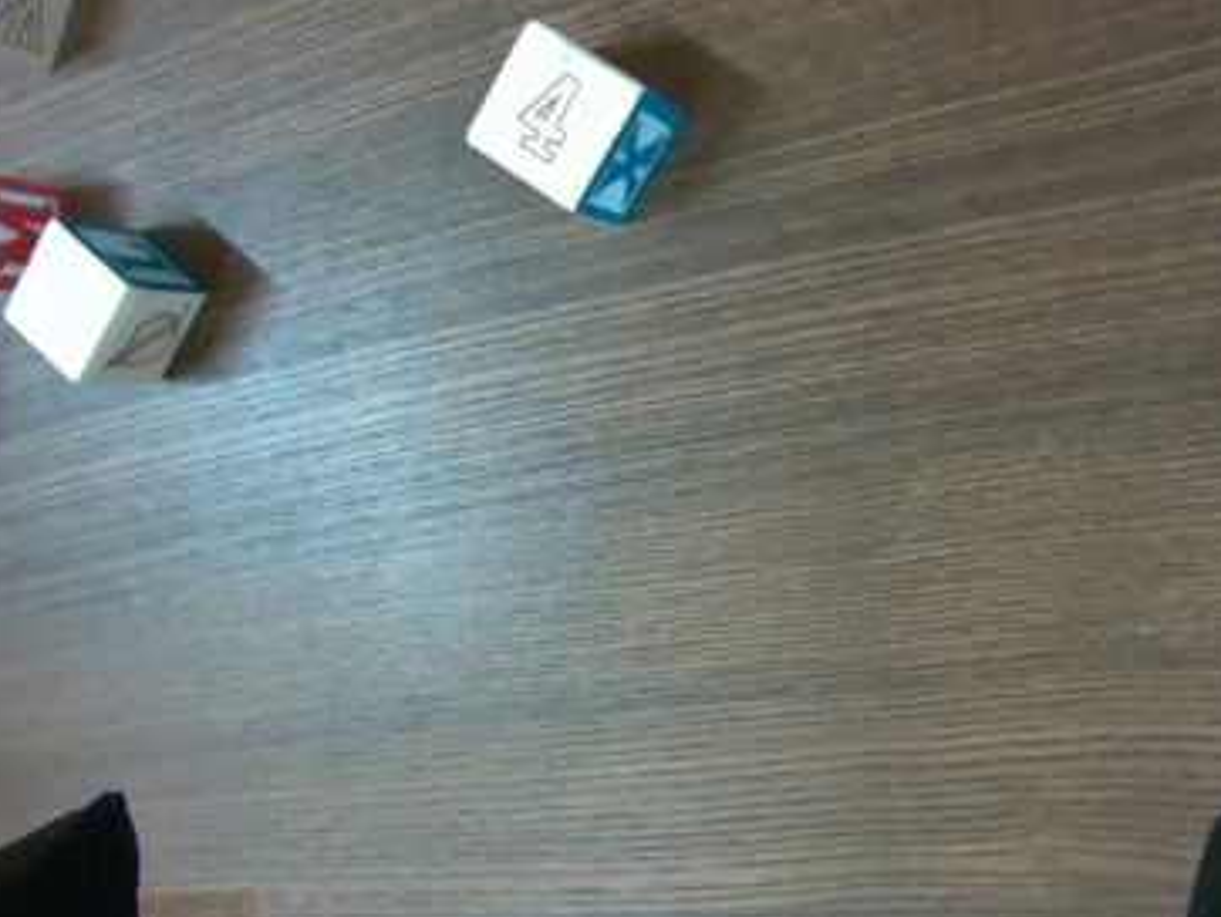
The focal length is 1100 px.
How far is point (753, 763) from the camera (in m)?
0.260
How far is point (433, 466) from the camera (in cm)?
27.9
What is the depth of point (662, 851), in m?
0.269
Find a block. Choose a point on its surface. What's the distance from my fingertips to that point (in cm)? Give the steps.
Where the fingertips would meet: at (662, 866), depth ≈ 9.5 cm
Block: at (575, 126), depth ≈ 22.9 cm
Ahead = object depth − fingertip depth = 22.9 − 9.5 = 13.4 cm
Right of the fingertips ≈ -1.8 cm
Down from the fingertips ≈ -10.6 cm
Straight-line distance = √(ahead² + right² + down²) = √(13.4² + (-1.8)² + (-10.6)²) = 17.2 cm
